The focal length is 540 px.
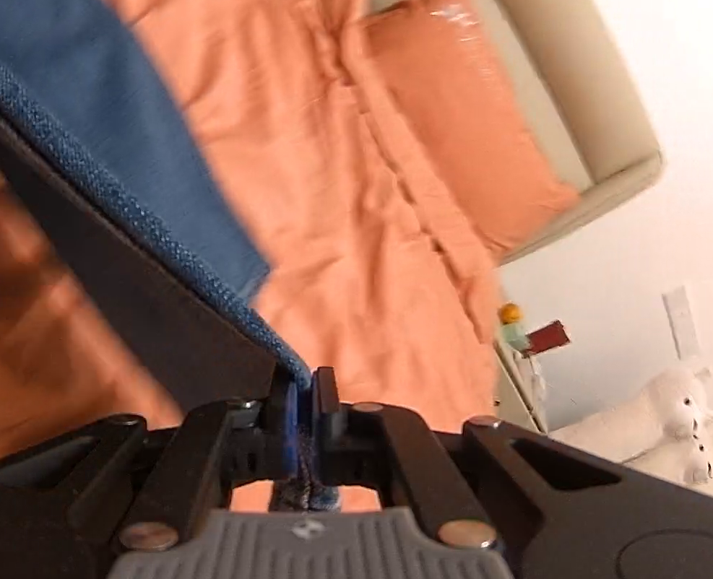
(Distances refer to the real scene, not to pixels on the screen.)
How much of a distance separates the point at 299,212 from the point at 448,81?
2.263 feet

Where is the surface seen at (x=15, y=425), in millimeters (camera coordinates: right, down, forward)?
(-159, 68, 212)

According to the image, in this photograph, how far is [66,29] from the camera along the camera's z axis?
344mm

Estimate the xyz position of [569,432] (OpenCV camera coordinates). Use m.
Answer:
(0.681, 0.461, 1.578)

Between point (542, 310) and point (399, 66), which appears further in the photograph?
point (542, 310)

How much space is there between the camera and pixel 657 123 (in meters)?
1.374

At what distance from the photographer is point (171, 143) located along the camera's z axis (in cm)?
40.4

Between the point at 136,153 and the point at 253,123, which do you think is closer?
the point at 136,153

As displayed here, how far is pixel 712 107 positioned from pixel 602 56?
1.522 feet

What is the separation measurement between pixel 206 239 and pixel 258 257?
65 mm

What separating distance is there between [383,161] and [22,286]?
2.340ft

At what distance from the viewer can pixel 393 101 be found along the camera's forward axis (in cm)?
99.1

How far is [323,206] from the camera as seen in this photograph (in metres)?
0.603

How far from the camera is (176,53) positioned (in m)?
0.465

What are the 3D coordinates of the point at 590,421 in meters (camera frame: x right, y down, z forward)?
(0.748, 0.425, 1.565)

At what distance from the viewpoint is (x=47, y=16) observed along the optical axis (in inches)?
12.98

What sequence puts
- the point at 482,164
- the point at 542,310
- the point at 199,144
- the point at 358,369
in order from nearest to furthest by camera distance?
the point at 199,144
the point at 358,369
the point at 482,164
the point at 542,310

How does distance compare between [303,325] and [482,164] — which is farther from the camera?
[482,164]

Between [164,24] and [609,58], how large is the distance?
122.1 centimetres

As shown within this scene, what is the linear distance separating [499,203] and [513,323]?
476mm

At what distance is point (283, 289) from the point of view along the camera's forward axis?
0.481m

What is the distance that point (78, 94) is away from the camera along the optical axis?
1.089ft

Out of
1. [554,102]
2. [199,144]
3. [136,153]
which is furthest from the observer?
[554,102]
